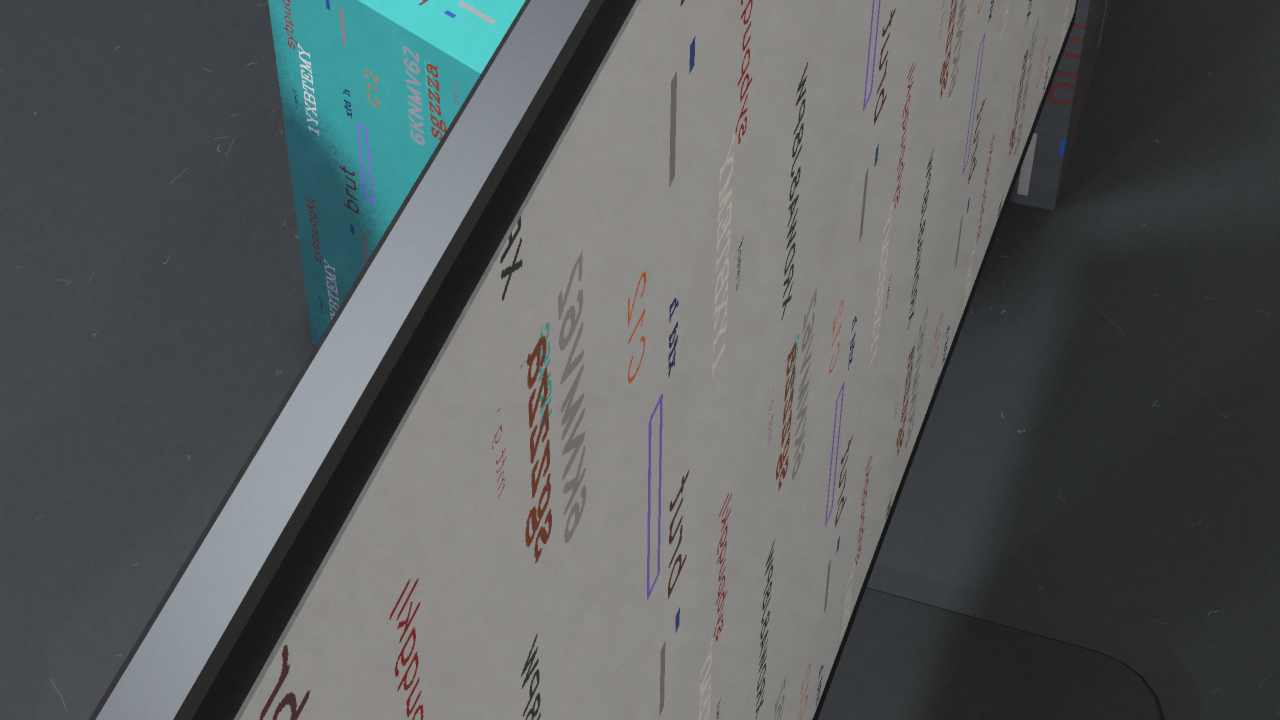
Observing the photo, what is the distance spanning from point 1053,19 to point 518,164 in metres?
0.486

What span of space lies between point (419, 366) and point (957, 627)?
526 mm

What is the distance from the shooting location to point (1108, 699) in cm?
73.4

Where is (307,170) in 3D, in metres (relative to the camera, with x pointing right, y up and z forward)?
(-0.102, 0.058, 0.778)

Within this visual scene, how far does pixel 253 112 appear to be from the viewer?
36.33 inches

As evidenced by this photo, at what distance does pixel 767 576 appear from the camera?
477 mm

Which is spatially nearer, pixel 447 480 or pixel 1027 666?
pixel 447 480

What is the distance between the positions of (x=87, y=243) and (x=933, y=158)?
412 mm

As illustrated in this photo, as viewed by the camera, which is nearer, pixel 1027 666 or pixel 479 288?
pixel 479 288

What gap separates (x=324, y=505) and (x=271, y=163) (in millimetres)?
689

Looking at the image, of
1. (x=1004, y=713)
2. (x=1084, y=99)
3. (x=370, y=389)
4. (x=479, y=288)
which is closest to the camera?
(x=370, y=389)

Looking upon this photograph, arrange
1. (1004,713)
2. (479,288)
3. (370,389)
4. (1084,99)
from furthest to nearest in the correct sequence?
(1084,99) → (1004,713) → (479,288) → (370,389)

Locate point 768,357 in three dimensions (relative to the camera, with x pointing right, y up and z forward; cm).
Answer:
(2.1, 0.0, 42.1)

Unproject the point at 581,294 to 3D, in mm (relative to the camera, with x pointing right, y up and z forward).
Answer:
(-7, 8, 294)

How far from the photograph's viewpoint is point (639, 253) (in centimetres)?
31.6

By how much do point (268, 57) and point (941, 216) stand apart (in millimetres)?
418

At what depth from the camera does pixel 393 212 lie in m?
0.757

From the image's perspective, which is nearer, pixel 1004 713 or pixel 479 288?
pixel 479 288

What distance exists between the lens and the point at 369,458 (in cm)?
23.7

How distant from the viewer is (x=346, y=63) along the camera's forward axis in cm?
72.7

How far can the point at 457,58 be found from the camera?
0.686 meters

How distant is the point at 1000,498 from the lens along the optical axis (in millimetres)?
799

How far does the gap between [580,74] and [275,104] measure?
2.194ft
